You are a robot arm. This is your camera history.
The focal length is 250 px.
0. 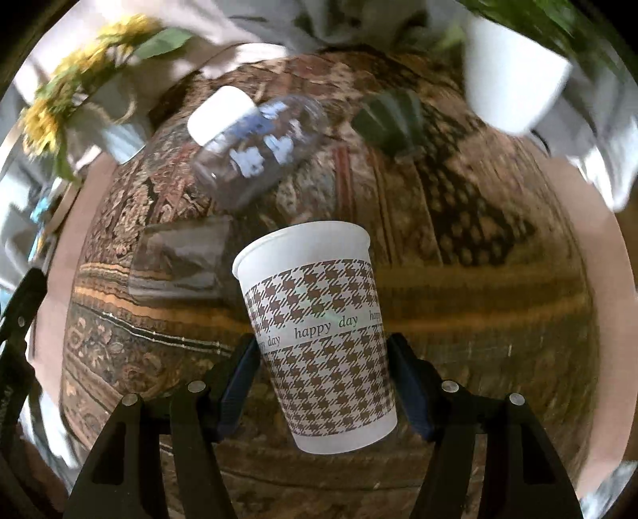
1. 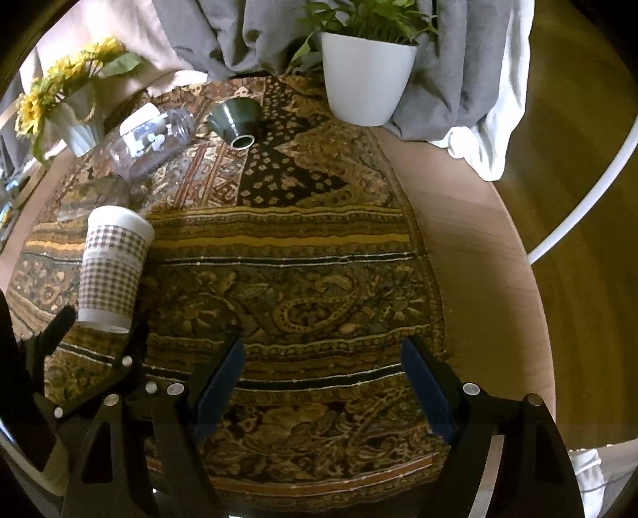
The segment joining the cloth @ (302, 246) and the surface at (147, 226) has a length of 14.1 centimetres.
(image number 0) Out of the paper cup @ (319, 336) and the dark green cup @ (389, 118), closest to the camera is the paper cup.
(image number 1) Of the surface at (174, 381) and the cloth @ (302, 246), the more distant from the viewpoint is the cloth @ (302, 246).
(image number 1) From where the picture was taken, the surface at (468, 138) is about 29.9 centimetres away.
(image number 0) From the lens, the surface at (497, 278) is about 16.0 centimetres away.
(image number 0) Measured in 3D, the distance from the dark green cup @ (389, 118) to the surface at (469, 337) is 18.6 centimetres.
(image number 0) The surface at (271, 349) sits 9.2 centimetres from the camera.
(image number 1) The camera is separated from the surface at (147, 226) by 17.0 centimetres.
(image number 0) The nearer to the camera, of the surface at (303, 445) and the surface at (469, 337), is the surface at (303, 445).
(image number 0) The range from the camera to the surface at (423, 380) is 7.6 centimetres.
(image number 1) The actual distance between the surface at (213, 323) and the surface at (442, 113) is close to 38.1 centimetres.
